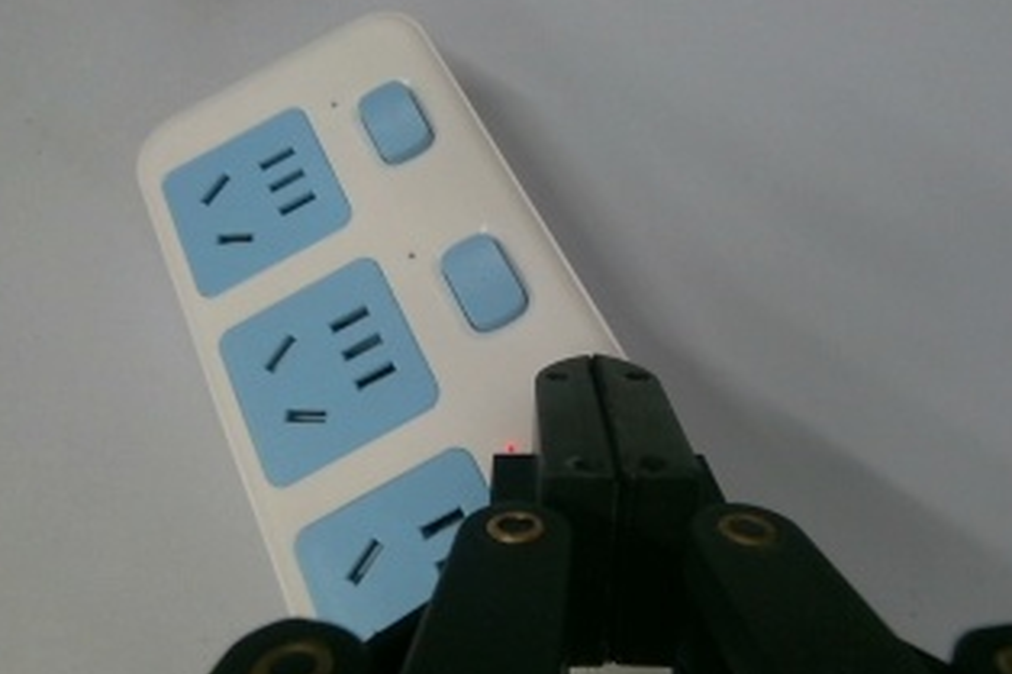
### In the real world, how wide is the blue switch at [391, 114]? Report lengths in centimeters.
1.2 cm

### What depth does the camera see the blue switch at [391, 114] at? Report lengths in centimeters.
14.1 cm

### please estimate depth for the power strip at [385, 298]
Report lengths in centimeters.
12.9 cm

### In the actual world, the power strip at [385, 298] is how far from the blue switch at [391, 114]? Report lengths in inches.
1.6 in

